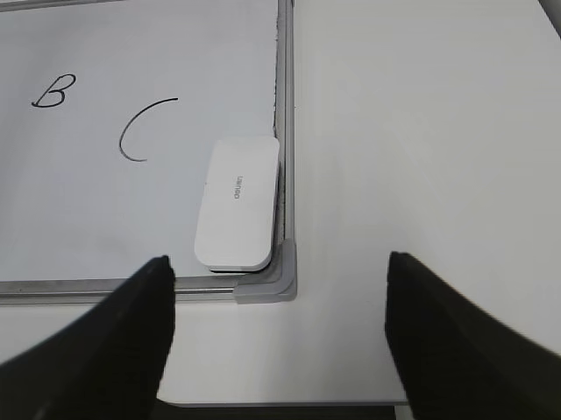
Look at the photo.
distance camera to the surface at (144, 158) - 43.5cm
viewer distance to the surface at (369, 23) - 53.6cm
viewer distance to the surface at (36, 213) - 40.7cm
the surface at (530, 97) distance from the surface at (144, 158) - 39.6cm
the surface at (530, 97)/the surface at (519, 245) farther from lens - the surface at (530, 97)
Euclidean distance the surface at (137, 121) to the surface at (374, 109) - 25.4cm
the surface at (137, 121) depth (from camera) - 46.6cm
